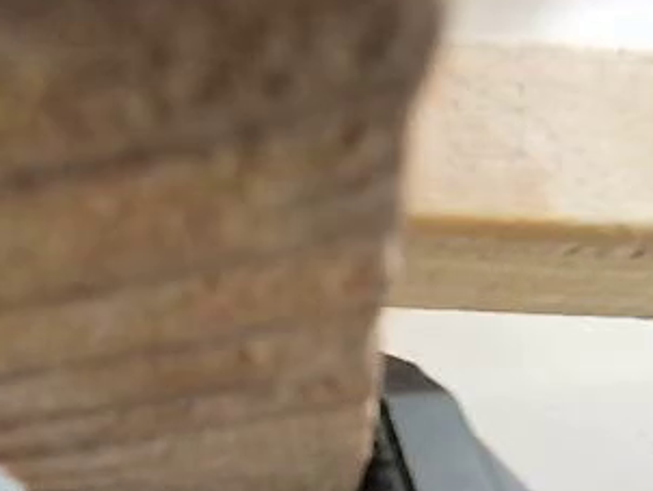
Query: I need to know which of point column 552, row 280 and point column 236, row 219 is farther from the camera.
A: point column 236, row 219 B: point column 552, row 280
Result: B
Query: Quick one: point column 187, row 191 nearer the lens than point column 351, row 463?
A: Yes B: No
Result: A
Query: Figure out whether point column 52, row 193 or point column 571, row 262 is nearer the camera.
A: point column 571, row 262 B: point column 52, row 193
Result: B
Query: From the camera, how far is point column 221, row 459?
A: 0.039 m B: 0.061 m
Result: B
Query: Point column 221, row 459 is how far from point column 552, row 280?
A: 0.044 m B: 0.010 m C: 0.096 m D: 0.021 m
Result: A
